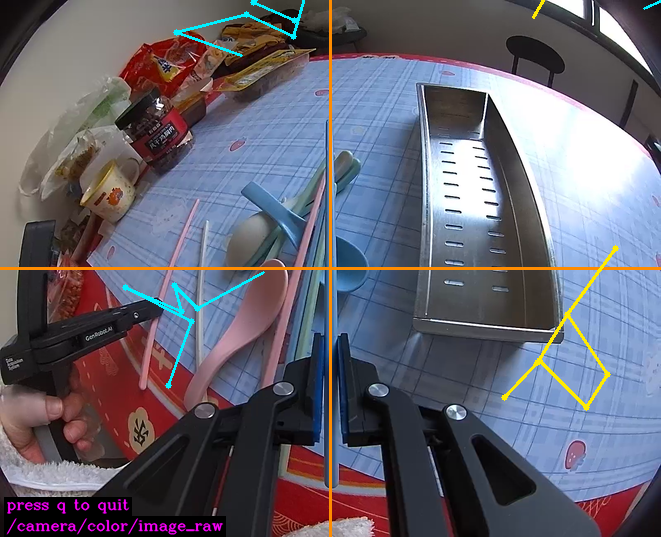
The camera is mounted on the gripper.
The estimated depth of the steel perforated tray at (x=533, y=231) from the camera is 14.0 cm.
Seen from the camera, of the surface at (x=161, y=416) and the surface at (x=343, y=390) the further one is the surface at (x=161, y=416).
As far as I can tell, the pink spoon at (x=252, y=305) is 17.9 cm from the camera.
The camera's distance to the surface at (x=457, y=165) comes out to 21.1 cm.
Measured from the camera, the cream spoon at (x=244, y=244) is 20.3 cm away.
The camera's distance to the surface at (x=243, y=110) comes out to 37.4 cm.
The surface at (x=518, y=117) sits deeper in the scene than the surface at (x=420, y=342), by 6.9 cm.
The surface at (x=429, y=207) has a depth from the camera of 15.2 cm.
